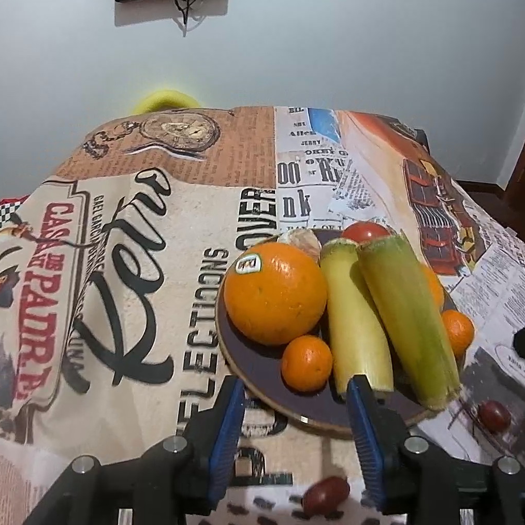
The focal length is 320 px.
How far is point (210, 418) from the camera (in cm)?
8.5
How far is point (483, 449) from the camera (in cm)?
18.2
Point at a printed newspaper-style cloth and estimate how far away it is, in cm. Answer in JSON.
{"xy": [76, 339], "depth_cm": 18.5}
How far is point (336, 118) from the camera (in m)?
0.508
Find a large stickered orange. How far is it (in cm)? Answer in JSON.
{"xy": [275, 286], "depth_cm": 18.8}
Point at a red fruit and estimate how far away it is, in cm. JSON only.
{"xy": [361, 232], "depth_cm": 25.6}
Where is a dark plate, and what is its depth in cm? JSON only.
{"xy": [321, 409], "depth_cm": 18.6}
